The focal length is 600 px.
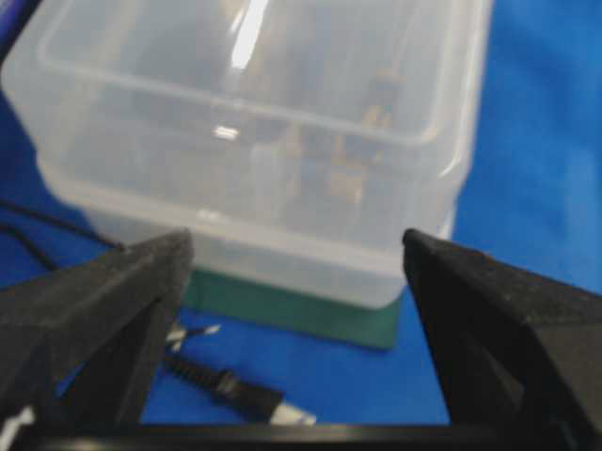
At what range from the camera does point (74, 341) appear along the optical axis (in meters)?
0.098

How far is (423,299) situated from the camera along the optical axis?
0.482 ft

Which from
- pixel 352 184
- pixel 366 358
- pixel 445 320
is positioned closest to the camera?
pixel 445 320

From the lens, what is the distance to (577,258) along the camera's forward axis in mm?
345

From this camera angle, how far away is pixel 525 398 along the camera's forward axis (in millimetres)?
93

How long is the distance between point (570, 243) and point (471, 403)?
0.261 m

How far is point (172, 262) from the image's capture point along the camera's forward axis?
14.7 cm

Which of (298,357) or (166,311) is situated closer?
(166,311)

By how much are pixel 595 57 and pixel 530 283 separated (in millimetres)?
373

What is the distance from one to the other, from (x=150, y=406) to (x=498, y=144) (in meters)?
0.260

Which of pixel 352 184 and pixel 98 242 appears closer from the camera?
pixel 352 184

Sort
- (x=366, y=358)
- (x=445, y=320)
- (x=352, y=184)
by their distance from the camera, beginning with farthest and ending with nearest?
1. (x=366, y=358)
2. (x=352, y=184)
3. (x=445, y=320)

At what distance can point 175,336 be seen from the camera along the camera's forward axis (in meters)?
0.310

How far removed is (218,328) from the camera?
1.046ft

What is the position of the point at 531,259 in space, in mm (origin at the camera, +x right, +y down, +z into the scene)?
(139, 22, 344)

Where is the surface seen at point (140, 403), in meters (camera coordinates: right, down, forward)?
(-0.033, 0.040, 0.131)

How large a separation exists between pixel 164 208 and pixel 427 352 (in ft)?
0.516

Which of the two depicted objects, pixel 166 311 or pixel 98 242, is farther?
pixel 98 242

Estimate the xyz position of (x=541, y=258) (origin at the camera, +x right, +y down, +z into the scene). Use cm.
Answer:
(14.5, 2.1, 34.5)

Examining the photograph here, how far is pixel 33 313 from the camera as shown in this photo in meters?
0.098

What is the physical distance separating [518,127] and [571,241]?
3.29 inches

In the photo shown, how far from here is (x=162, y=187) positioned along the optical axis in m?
0.261

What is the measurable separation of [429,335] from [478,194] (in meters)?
0.239
